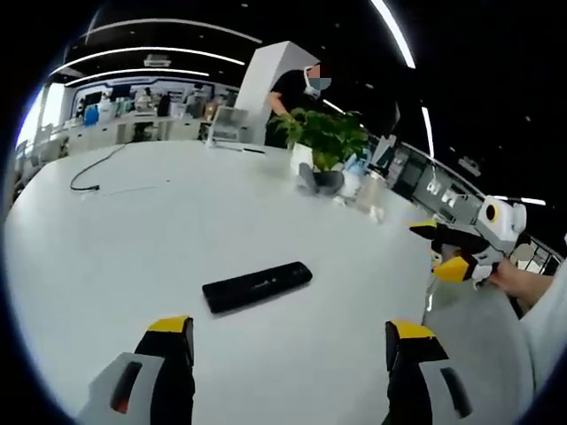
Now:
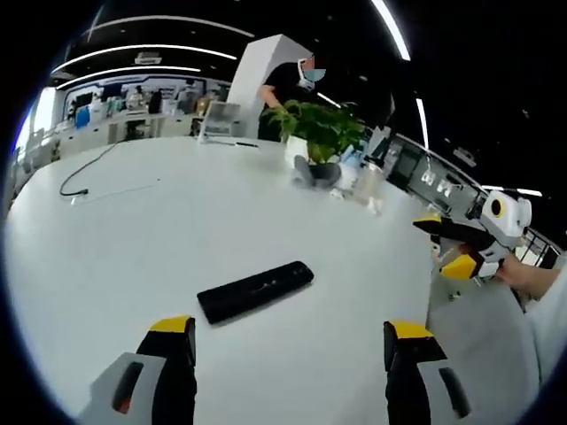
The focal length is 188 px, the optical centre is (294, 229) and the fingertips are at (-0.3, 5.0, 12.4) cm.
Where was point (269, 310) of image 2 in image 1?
[270, 305]
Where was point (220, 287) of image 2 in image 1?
[223, 281]
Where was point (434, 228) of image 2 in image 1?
[431, 234]
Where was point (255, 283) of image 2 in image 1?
[257, 279]
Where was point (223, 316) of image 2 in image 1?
[226, 307]
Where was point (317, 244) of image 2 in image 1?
[317, 248]
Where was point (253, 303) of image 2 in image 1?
[255, 297]
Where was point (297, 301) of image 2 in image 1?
[297, 299]
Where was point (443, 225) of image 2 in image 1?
[440, 231]
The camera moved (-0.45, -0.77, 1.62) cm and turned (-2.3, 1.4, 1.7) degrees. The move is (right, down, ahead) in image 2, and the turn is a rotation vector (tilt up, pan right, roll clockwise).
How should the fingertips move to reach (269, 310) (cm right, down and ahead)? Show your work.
Same point in image 1: (270, 305)
Lens distortion: small
Corrected for the turn = (270, 305) rotated by (2.3, -1.4, -1.7) degrees = (268, 297)
Parallax in y = 297 - 310 = -13 px
Pixels from centre = 297 - 229 = 68 px
Depth = (focal length * move down - pixels from centre * move ahead) / parallax = (188 * (-0.77) - 68 * 1.62) / (-13) = (-144.76 - 110.16) / (-13) = -254.92 / (-13) = 19.6 cm
Right of the camera ≈ -2.8 cm
Down from the camera ≈ 9.0 cm
From the fingertips = (right, down, depth) - fingertips = (-2.8, 9.0, 19.6) - (-0.3, 5.0, 12.4) = (-2.5, 4.0, 7.2) cm
Would closing now pinch that exact spot? no
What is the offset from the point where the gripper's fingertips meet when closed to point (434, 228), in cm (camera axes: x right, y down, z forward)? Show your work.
Same point in image 1: (431, 234)
Lens distortion: too large to triangulate
Depth by eye ≈ 23.1 cm
Right of the camera ≈ 21.5 cm
Down from the camera ≈ -0.1 cm
From the fingertips = (right, down, depth) - fingertips = (21.5, -0.1, 23.1) - (-0.3, 5.0, 12.4) = (21.8, -5.1, 10.7) cm
Would closing now pinch that exact spot? no
